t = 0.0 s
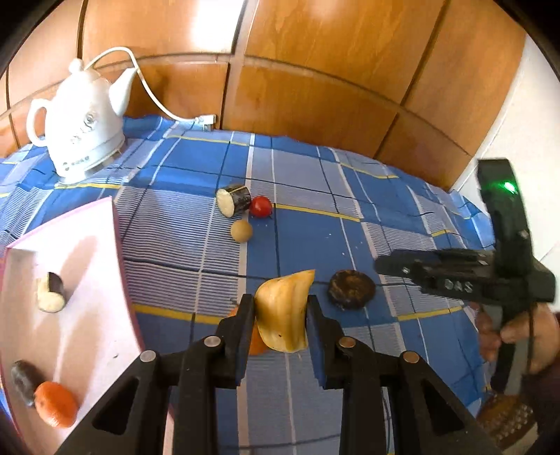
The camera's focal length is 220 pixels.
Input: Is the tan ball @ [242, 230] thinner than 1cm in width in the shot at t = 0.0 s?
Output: no
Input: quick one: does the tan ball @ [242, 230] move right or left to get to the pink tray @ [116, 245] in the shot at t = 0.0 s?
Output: left
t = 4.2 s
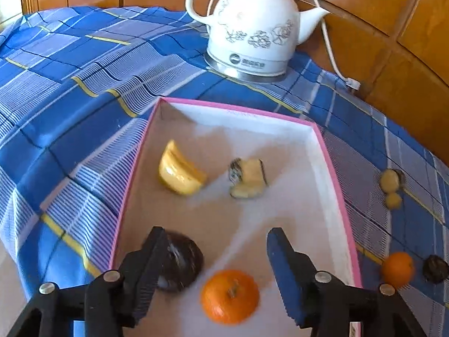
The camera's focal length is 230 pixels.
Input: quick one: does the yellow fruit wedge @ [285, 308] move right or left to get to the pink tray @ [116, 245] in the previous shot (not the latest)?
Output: left
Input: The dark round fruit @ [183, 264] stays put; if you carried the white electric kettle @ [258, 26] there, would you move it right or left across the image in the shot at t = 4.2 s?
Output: left
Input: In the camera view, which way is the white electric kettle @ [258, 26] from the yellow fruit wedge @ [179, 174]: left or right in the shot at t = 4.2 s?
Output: right
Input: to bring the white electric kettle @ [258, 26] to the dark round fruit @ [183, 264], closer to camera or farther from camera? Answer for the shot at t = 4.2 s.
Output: closer
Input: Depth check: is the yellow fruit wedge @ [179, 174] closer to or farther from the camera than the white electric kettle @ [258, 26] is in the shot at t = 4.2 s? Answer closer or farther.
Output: closer
